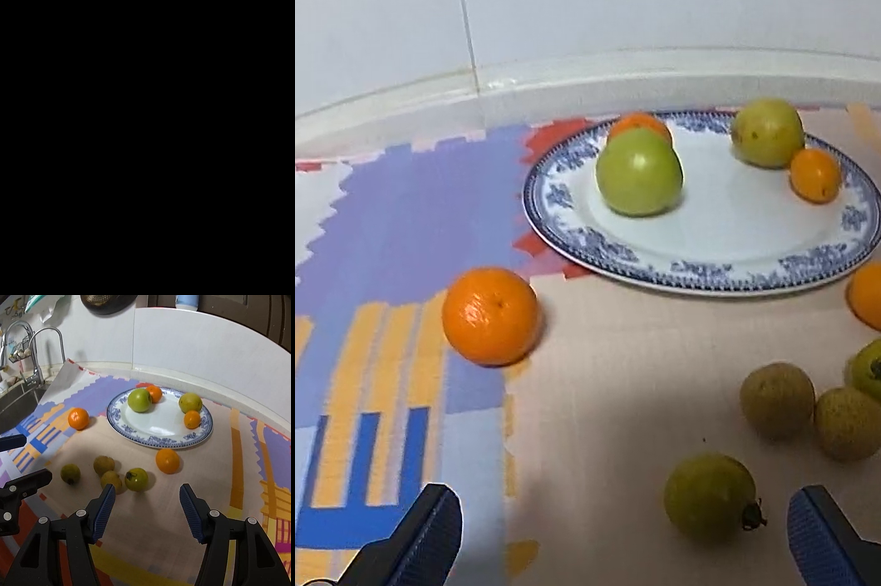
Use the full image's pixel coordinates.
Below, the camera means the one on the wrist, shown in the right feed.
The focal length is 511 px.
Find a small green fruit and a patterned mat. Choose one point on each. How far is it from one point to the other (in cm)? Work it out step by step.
Small green fruit: pixel (709, 500), depth ~ 14.3 cm
Patterned mat: pixel (363, 241), depth ~ 28.6 cm
Offset across the image ~ 22.0 cm
Depth offset = 28.6 - 14.3 = 14.3 cm
Total distance = sqrt(offset across the image**2 + depth offset**2) = sqrt(22.0**2 + 14.3**2) = 26.2 cm
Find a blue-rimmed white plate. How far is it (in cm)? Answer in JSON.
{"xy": [845, 259], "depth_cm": 23.1}
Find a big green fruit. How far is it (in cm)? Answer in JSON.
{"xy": [639, 173], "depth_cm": 25.2}
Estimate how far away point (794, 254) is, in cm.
24.0
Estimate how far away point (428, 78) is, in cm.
33.6
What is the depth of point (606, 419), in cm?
19.0
